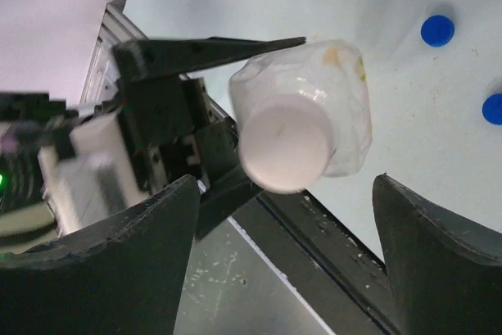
### The blue cap at [438, 27] would vanish from the frame earliest under a pan in which direction, left or right? Return JSON.
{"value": "left"}

### Would pushing the blue cap at [438, 27] away from the bottle at [323, 151] send it rightward in this image? Return JSON.
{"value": "yes"}

